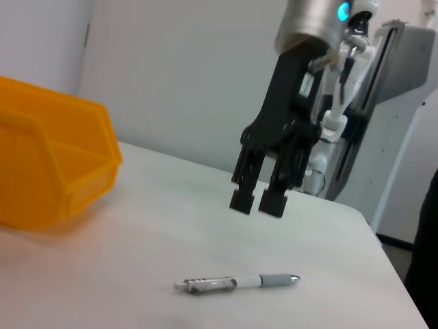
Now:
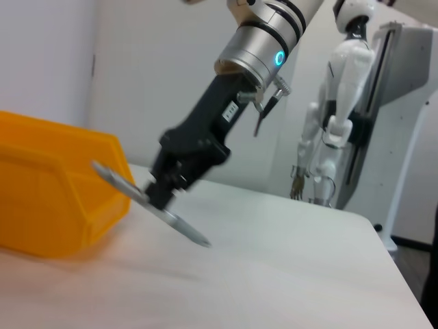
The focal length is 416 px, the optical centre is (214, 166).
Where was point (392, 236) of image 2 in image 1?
[377, 233]
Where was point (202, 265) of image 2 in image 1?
[187, 248]
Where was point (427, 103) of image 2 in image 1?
[423, 103]
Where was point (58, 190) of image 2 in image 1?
[36, 155]
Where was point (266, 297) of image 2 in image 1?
[251, 285]
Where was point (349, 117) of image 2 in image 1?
[344, 113]
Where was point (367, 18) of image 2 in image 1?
[370, 14]
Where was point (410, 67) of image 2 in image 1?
[409, 66]
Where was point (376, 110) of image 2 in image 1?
[372, 108]
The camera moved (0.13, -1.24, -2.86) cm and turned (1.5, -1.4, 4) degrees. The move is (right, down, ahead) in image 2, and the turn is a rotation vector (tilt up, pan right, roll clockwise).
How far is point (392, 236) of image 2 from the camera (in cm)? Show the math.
Same point in image 1: (377, 233)
Lens distortion: small
Corrected for the turn = (377, 233) rotated by (-1.5, 1.4, -4) degrees = (394, 233)
Shift in y = 233 - 236 = -3 px, too small to triangulate
Estimated depth: about 263.3 cm
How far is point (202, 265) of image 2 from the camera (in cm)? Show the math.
Same point in image 1: (187, 248)
Lens distortion: small
Corrected for the turn = (187, 248) rotated by (-1.5, 1.4, -4) degrees = (203, 261)
Shift in y = 261 - 265 = -4 px, too small to triangulate
Estimated depth: about 51.0 cm
